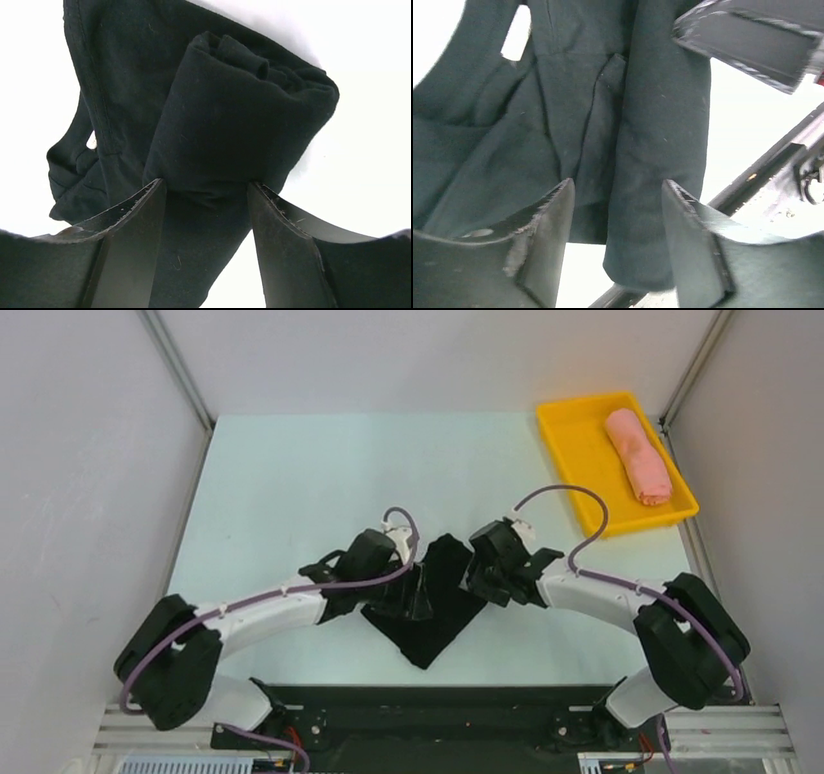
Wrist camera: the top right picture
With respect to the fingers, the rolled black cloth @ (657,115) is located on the right.
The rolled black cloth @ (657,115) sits 16 cm from the camera.
